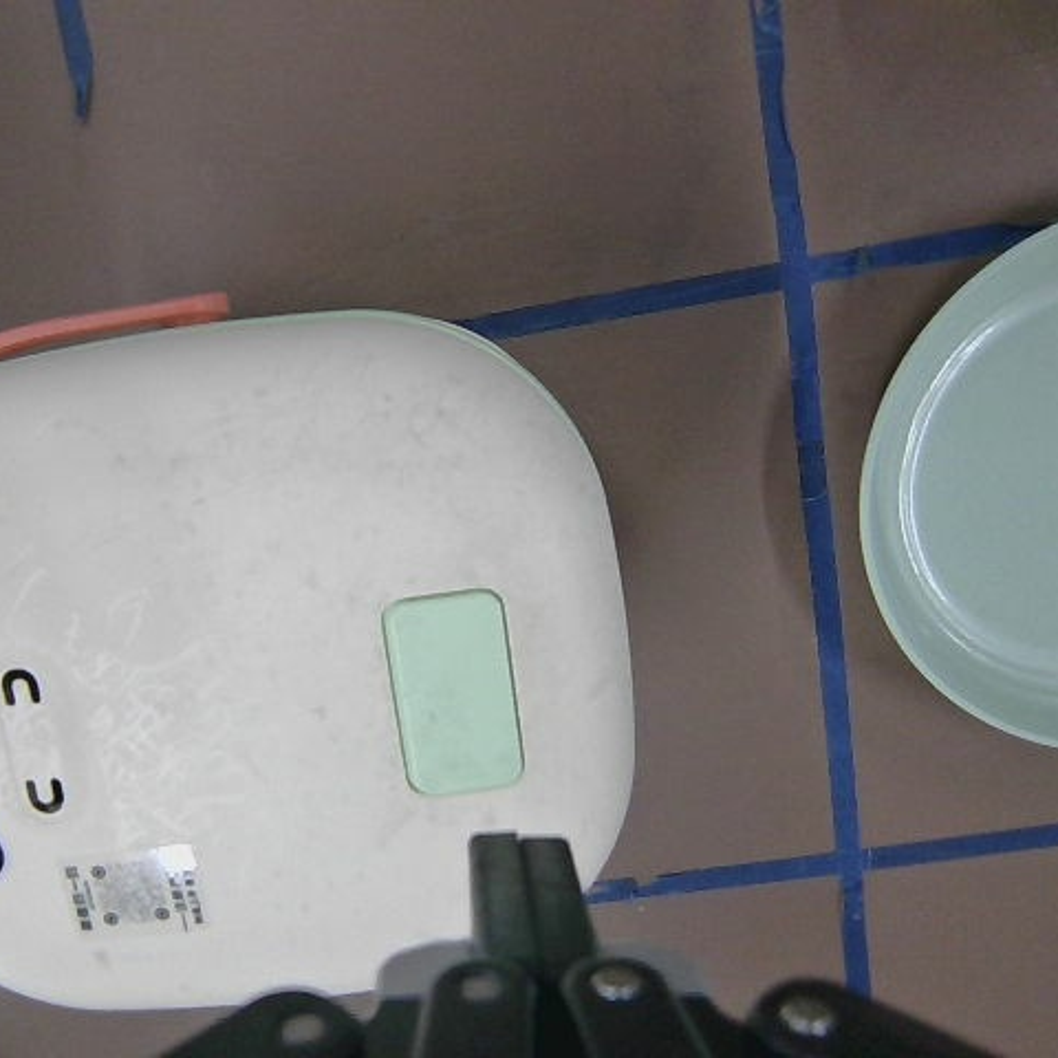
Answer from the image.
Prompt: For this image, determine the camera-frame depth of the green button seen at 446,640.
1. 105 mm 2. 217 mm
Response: 2.

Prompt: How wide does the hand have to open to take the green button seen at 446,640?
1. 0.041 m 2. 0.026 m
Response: 2.

